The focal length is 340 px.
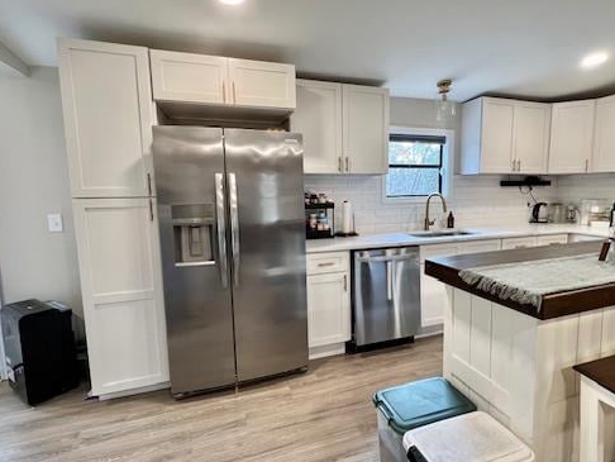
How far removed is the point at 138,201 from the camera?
7.63 feet

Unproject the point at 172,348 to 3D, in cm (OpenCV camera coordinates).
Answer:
(-88, 78, 234)

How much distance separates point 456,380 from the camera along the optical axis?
1541 millimetres

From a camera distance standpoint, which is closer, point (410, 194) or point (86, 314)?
point (86, 314)

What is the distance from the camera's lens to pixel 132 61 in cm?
224

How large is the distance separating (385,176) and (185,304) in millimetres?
2273

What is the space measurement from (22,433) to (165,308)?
3.43ft

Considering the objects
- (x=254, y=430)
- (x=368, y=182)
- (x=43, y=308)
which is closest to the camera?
(x=254, y=430)

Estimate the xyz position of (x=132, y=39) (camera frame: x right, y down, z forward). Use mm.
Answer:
(-1138, -1258, 2316)

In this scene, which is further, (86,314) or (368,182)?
(368,182)

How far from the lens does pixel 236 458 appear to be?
1.86m

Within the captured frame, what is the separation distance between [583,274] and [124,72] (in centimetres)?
273

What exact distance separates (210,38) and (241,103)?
428 mm

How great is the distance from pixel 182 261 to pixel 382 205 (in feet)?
6.81

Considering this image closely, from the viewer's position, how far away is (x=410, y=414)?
133cm

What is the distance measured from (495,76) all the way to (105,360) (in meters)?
3.80

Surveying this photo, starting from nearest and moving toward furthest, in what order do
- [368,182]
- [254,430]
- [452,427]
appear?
1. [452,427]
2. [254,430]
3. [368,182]

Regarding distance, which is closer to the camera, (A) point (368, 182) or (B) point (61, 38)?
(B) point (61, 38)

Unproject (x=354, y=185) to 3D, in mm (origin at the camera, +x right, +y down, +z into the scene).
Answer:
(502, -467, 3416)

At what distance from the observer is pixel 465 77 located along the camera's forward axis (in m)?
2.92

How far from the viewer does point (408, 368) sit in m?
2.61

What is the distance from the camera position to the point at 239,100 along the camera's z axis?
2.43m

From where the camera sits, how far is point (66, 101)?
7.15 feet
